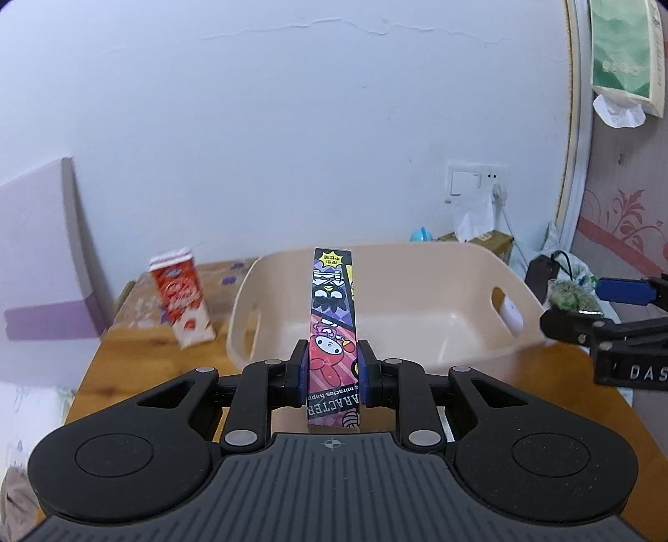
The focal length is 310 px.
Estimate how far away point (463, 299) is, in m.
0.415
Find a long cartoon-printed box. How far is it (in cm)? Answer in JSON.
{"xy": [332, 401], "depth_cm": 12.4}
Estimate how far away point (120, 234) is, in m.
0.544
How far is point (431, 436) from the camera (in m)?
0.061
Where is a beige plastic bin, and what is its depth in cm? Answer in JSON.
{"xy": [423, 298], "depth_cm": 42.8}
